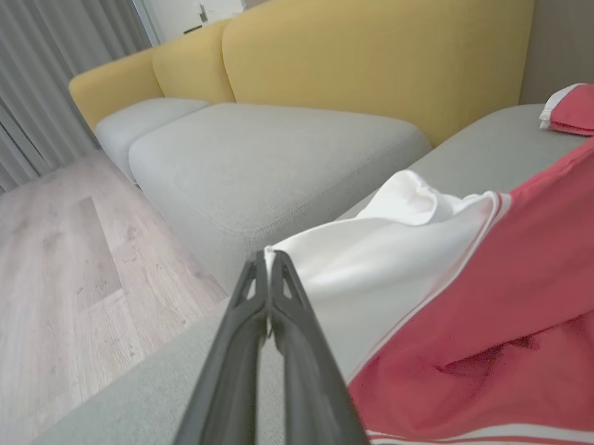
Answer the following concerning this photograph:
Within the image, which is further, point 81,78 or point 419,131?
point 81,78

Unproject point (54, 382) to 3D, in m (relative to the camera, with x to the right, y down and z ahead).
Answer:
(-0.669, 0.442, 0.735)

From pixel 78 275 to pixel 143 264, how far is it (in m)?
0.30

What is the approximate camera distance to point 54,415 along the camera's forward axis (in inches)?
25.52

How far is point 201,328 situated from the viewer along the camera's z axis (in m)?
0.35

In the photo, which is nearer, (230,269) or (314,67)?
(230,269)

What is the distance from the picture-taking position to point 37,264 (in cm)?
128.0

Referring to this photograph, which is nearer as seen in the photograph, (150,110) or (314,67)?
(314,67)

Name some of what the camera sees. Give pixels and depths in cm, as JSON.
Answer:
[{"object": "yellow backrest", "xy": [367, 55], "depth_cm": 81.9}]

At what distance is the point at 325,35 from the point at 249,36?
43.2 cm

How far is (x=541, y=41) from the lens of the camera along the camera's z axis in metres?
0.77

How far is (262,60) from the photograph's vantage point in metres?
1.18

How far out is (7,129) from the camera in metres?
2.39

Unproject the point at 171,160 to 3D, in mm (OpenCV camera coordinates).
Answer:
(-382, -191, 896)

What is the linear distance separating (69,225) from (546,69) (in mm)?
2063

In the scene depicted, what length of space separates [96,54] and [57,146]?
93.6 cm

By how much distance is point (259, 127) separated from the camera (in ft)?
2.94

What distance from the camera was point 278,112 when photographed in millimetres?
1000
